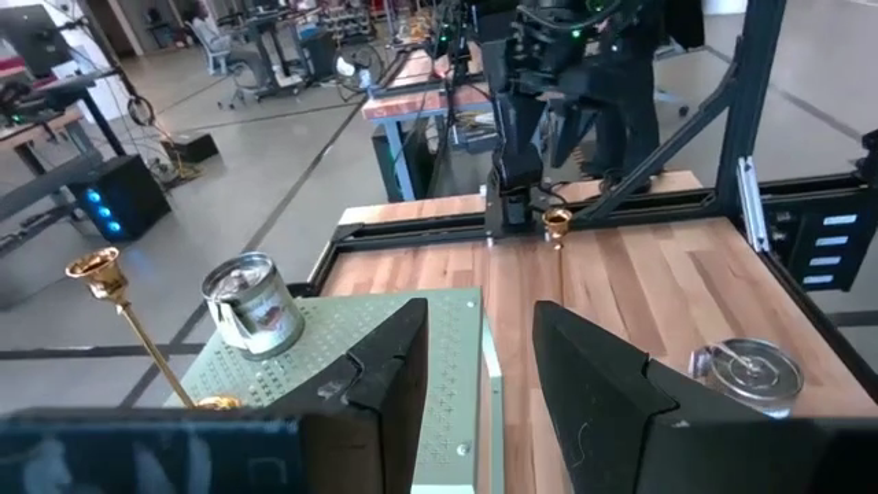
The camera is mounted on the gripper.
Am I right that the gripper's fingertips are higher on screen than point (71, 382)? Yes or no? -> Yes.
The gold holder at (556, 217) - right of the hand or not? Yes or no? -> Yes.
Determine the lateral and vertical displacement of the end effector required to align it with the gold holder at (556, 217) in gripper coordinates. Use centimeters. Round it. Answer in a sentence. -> To center the gold holder at (556, 217) on the tool axis, the gripper moves 13 cm to the right and 9 cm down.
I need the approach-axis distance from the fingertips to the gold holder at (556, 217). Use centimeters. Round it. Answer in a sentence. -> In the pointing direction, the distance still to close between the jaws and the gold holder at (556, 217) is 42 cm.
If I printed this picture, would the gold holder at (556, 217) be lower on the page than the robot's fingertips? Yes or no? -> No.
